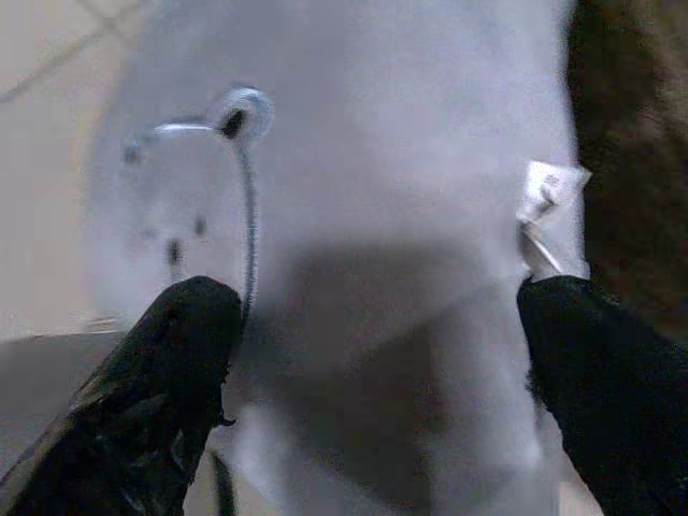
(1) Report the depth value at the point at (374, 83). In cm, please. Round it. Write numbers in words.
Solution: nine centimetres
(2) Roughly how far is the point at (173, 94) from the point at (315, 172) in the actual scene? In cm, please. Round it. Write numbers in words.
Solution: five centimetres
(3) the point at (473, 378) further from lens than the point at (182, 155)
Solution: no
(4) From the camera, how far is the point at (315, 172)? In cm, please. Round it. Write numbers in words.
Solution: nine centimetres
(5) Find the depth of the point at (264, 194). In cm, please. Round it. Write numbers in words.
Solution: ten centimetres
